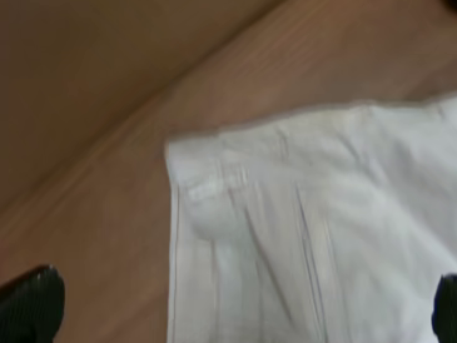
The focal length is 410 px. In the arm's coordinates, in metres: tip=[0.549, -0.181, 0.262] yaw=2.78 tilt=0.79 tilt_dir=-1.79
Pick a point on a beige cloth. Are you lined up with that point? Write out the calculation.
Beige cloth: at (344, 202)
Spot straight below the gripper: (292, 283)
Offset right in the image ~ 0.048 m
Offset up in the image ~ 0.069 m
Image right, in the arm's axes = (cos(yaw), sin(yaw)) = (cos(2.78), sin(2.78)) = (-0.935, 0.354)
Image up, in the arm's axes = (-sin(yaw), cos(yaw)) = (-0.354, -0.935)
Move = offset right * image right + offset up * image up = 0.048 * (-0.935, 0.354) + 0.069 * (-0.354, -0.935) = (-0.069, -0.048) m
New position = tip + move = (0.549, -0.181) + (-0.069, -0.048) = (0.480, -0.229) m
Length of the move = sqrt((-0.069)**2 + (-0.048)**2) = 0.084 m
Lined up (within 0.02 m)? 0.084 >= 0.02, so no
